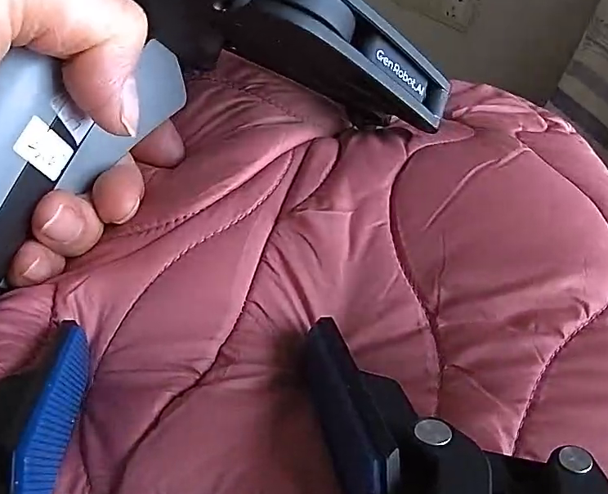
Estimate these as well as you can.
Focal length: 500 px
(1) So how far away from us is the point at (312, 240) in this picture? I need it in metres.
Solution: The depth is 0.13m.
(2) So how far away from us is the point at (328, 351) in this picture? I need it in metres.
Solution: The depth is 0.11m.
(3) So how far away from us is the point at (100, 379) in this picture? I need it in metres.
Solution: The depth is 0.11m.
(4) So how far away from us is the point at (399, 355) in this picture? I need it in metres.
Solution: The depth is 0.12m.
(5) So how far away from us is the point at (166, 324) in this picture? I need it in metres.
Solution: The depth is 0.12m.
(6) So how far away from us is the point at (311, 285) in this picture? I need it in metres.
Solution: The depth is 0.13m.
